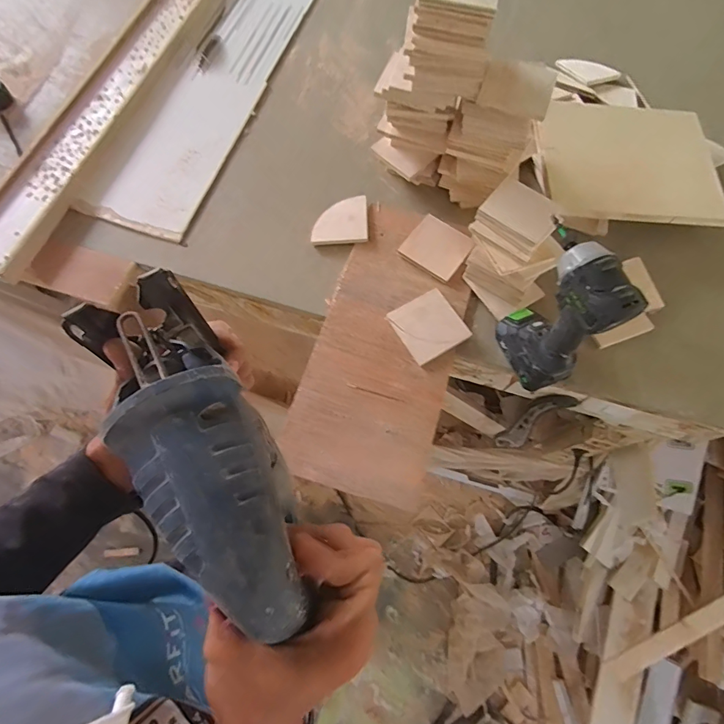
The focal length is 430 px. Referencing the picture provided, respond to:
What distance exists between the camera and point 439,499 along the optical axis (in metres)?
1.322

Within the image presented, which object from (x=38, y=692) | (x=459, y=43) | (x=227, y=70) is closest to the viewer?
(x=38, y=692)

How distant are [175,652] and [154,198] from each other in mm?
705

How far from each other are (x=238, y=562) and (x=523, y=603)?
127.8cm

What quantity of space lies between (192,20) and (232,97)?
0.222 metres

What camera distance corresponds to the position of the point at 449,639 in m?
1.196

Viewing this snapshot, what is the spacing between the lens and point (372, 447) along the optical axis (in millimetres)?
621

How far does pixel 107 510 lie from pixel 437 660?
1164 millimetres

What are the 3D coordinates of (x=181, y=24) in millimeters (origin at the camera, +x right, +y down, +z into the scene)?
(-377, -703, 896)

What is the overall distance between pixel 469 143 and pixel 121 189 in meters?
0.608

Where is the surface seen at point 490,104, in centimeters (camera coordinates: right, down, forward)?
(18.6, -37.1, 62.0)

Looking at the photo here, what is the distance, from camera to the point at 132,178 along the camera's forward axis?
777mm

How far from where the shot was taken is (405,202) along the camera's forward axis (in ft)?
2.573

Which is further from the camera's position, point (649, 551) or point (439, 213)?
point (649, 551)

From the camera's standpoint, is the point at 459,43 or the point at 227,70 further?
the point at 227,70

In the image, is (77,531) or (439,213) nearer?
(77,531)

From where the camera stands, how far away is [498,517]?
130.5cm

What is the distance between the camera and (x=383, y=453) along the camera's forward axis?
61.9 centimetres

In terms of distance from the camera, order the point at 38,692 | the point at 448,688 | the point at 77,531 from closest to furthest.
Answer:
the point at 38,692
the point at 77,531
the point at 448,688

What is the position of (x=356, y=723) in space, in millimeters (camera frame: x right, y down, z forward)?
(-14, 949, 1130)

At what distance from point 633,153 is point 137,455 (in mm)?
896

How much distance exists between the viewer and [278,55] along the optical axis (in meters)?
0.894

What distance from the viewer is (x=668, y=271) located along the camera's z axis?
0.729 m
